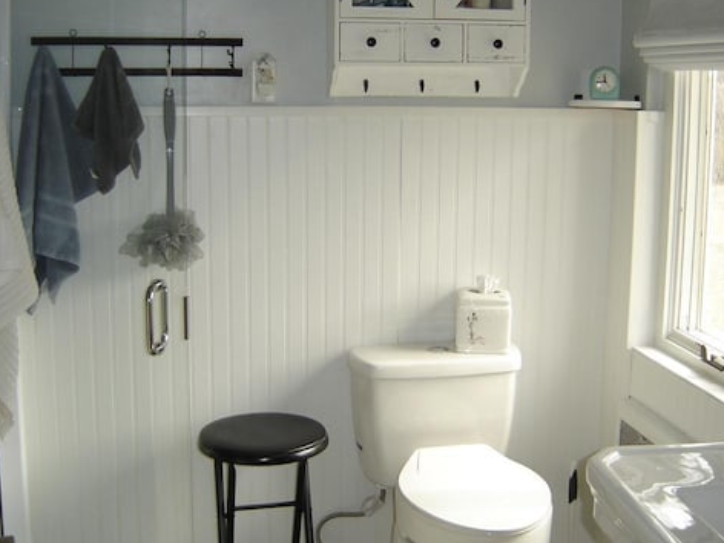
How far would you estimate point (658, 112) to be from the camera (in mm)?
2777

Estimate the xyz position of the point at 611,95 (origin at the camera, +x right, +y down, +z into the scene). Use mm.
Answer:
(785, -553, 2822)

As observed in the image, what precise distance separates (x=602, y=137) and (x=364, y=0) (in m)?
0.92

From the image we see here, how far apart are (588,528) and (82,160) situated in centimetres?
201

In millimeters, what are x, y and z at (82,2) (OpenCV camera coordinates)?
(-734, -706, 2376)

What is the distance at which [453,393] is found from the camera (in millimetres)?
2823

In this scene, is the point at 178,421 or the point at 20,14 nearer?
the point at 20,14

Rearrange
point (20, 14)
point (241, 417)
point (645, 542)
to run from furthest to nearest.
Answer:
point (241, 417) > point (20, 14) > point (645, 542)

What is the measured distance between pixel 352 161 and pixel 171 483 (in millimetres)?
1144

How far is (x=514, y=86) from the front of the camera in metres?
2.85

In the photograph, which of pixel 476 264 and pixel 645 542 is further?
pixel 476 264

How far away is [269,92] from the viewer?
2.76m

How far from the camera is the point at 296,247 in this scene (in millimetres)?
2863

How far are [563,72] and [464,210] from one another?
0.56m

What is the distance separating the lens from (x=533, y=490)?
2.52 meters

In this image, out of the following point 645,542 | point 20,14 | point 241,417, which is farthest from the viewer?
point 241,417

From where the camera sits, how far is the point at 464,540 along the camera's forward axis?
2360 mm

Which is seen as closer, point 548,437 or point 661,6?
point 661,6

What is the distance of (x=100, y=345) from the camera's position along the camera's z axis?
2667 millimetres

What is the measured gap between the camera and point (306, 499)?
2.77 meters

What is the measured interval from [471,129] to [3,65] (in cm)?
141

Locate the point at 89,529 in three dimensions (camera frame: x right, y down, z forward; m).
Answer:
(-0.81, 0.76, 2.75)

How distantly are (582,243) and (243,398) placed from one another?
123 cm
